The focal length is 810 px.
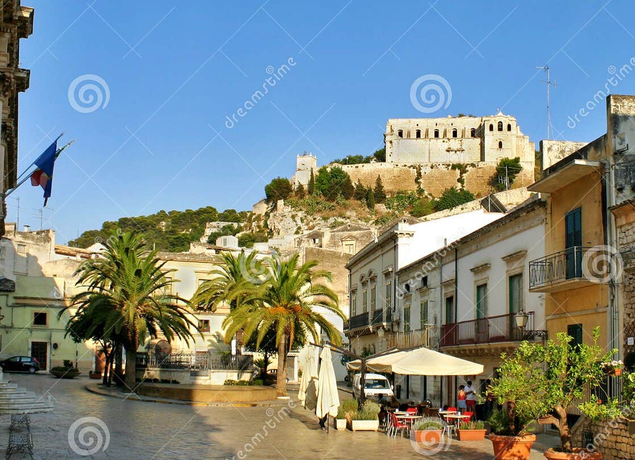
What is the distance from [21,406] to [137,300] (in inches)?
407

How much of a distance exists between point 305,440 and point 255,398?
14.0 metres

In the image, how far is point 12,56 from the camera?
25204mm

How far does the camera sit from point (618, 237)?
18.2 m

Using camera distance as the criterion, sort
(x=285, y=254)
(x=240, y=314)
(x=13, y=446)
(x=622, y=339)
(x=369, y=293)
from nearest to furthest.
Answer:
(x=13, y=446) → (x=622, y=339) → (x=240, y=314) → (x=369, y=293) → (x=285, y=254)

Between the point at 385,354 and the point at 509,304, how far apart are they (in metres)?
4.16

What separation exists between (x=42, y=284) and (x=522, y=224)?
134 ft

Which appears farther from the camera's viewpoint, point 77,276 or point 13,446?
point 77,276

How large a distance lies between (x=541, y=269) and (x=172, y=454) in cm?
1115

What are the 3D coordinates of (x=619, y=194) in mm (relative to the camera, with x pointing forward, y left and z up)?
(18037, -6783, 783)

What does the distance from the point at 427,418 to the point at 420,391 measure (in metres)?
13.4

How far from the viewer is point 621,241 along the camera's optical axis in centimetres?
1808

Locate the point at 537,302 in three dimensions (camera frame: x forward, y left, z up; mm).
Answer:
(22899, -6201, -2049)

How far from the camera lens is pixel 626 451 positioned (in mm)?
15442

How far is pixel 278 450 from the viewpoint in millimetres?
16743

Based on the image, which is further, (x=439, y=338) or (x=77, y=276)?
(x=77, y=276)

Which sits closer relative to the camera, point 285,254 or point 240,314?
point 240,314

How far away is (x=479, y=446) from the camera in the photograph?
1828 centimetres

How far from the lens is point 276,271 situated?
118 feet

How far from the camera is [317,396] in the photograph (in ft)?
72.7

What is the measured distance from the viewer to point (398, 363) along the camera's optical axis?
67.6ft

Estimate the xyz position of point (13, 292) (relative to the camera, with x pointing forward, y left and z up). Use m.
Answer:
(54.45, 19.93, -4.07)

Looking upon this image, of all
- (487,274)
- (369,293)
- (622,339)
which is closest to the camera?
(622,339)
